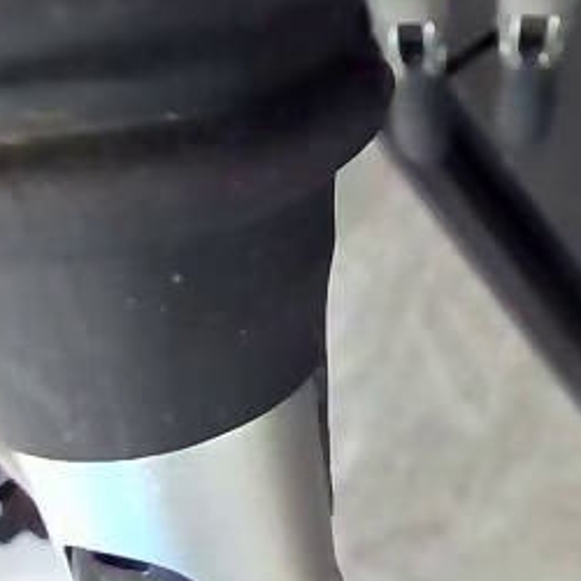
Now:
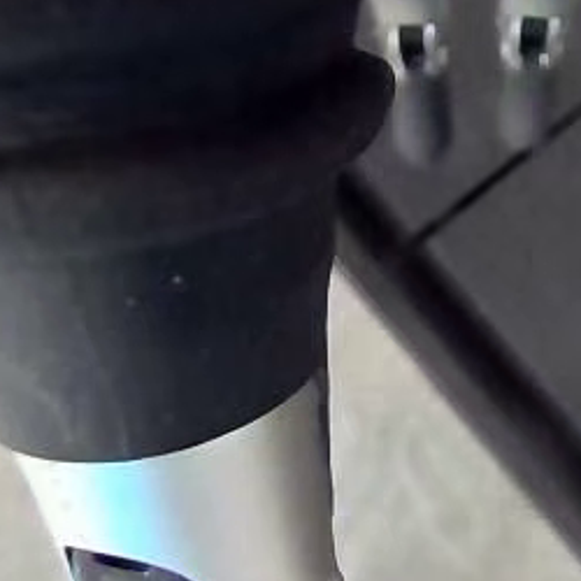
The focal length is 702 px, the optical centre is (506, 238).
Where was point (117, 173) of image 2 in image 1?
on the gripper
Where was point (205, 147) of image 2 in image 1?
on the gripper
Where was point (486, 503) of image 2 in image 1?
[503, 367]
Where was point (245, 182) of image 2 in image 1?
on the gripper
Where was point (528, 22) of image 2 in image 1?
on the gripper
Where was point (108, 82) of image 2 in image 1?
on the gripper
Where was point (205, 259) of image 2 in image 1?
on the gripper
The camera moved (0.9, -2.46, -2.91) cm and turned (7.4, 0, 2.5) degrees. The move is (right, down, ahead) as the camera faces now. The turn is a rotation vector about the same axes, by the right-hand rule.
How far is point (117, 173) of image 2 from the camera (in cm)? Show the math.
Same point in image 1: it moves with the camera, so can't triangulate
Depth by eye ≈ 5.0 cm
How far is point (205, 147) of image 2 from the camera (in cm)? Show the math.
Same point in image 1: it moves with the camera, so can't triangulate
Depth by eye ≈ 5.3 cm
